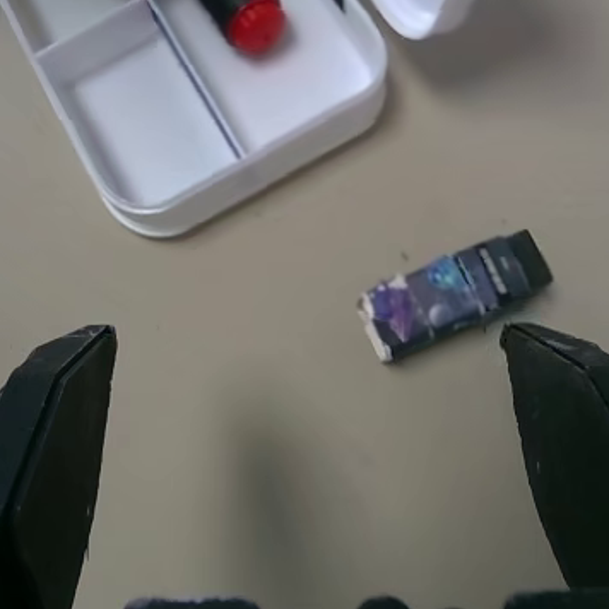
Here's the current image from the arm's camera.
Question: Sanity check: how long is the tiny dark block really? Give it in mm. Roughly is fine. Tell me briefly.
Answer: Best guess, 45 mm.

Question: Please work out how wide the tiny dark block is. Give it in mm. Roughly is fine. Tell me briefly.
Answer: It's about 18 mm across.

